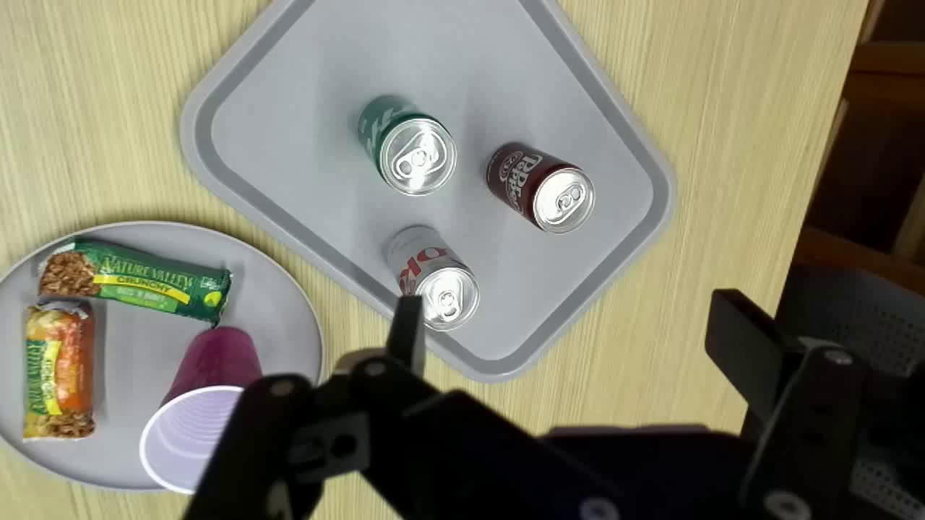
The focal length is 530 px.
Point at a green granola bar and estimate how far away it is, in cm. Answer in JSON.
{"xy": [97, 269], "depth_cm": 39.2}
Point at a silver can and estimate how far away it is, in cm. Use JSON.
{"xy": [435, 276], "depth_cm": 40.4}
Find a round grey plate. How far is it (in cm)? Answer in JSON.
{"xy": [142, 336], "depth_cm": 45.0}
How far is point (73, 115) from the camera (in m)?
0.380
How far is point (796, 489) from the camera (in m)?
0.074
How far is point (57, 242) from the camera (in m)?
0.396
